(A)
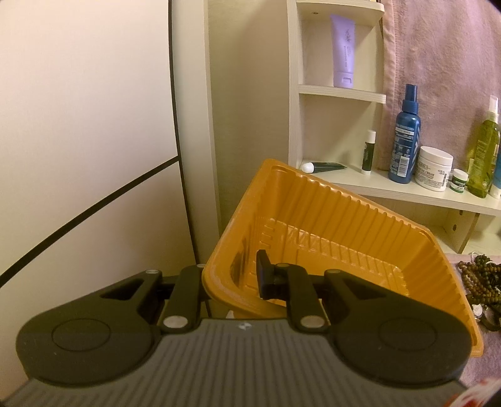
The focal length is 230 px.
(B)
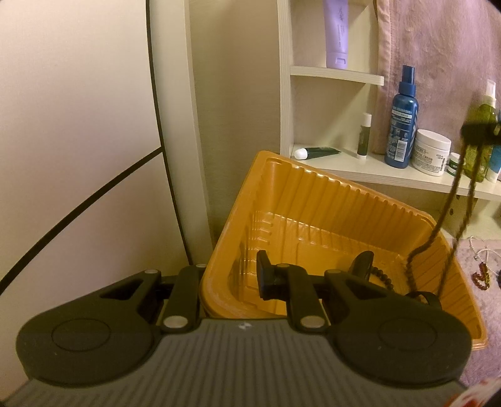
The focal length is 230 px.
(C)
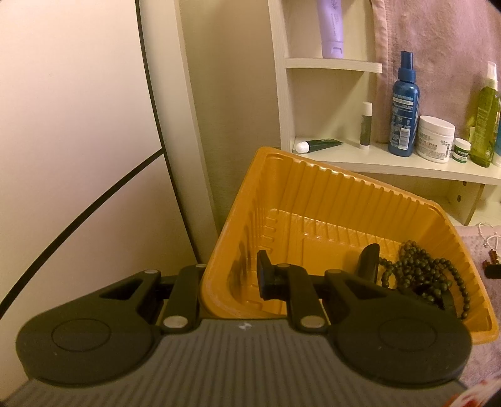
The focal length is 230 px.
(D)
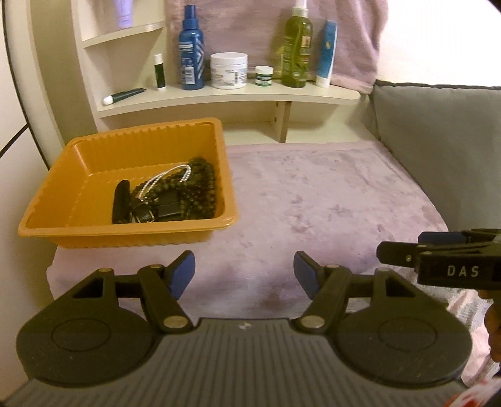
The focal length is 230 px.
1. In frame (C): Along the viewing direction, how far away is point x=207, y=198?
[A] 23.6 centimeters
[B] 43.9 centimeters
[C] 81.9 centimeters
B
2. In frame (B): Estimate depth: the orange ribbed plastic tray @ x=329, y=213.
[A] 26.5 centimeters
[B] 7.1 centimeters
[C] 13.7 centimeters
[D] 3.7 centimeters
A
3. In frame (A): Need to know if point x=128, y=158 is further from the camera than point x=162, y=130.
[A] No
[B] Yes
A
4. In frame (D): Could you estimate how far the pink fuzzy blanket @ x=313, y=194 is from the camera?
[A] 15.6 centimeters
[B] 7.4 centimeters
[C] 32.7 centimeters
C
